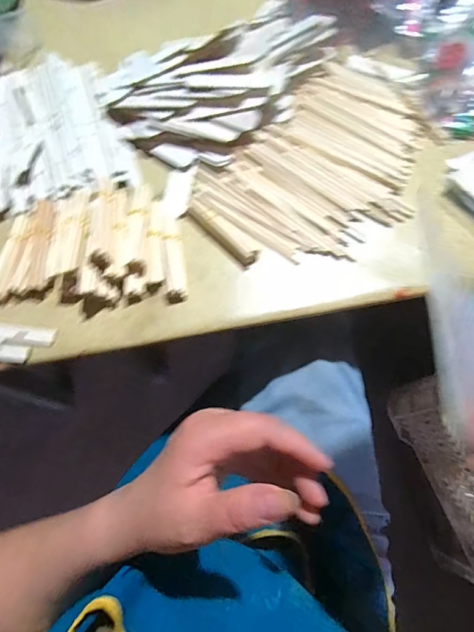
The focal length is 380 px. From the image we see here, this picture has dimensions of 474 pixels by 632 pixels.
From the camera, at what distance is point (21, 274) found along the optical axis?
41.3 cm

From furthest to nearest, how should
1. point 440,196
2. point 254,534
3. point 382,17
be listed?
point 382,17, point 440,196, point 254,534

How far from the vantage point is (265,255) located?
0.430m

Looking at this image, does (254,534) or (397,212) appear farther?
(397,212)

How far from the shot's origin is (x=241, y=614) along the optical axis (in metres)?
0.283

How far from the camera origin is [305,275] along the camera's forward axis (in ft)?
1.393

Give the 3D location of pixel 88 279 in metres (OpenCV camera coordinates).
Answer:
(-0.153, -0.037, 0.393)

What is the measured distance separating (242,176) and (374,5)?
31.7cm

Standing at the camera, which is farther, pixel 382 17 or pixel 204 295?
pixel 382 17

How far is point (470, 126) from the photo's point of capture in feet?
1.556

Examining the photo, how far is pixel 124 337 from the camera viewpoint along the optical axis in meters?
0.401

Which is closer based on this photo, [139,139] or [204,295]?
[204,295]

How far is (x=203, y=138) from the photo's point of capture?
1.537ft

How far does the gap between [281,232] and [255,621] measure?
0.358 m

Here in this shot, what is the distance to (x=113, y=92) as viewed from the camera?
493 millimetres

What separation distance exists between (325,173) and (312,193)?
3.3 cm

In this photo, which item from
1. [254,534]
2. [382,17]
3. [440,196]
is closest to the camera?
[254,534]

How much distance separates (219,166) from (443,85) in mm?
300

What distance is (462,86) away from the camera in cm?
46.8

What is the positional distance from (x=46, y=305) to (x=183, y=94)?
30.0cm

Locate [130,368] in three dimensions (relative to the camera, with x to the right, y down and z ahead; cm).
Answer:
(-29.2, 14.4, 104.3)

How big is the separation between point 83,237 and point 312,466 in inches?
12.73

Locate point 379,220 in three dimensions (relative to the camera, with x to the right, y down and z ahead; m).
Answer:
(0.165, -0.110, 0.440)
